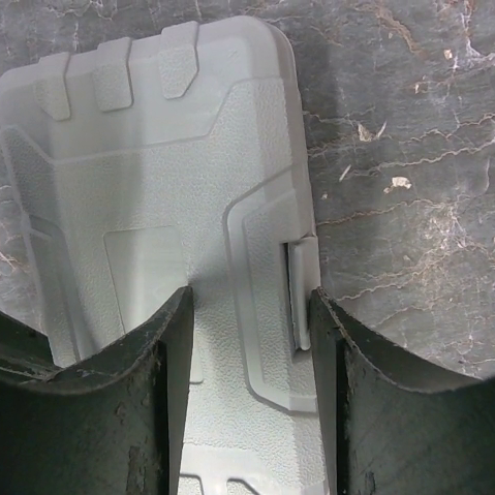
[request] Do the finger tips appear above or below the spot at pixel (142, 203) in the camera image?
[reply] Below
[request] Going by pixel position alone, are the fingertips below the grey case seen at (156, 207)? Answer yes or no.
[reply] Yes
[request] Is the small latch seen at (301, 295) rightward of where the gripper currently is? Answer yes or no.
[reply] Yes
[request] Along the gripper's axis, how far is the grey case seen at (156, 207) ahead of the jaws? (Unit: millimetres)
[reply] 23 mm
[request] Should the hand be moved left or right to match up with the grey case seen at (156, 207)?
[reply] Left
